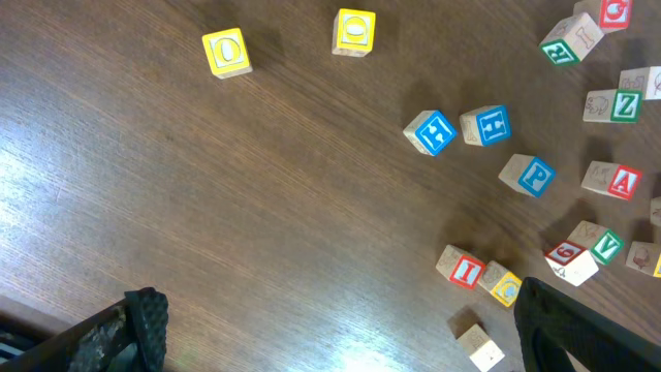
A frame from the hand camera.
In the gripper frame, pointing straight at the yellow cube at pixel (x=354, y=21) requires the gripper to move up.
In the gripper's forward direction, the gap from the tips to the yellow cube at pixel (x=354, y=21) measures 0.232 m.
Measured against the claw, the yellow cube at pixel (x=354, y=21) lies right.
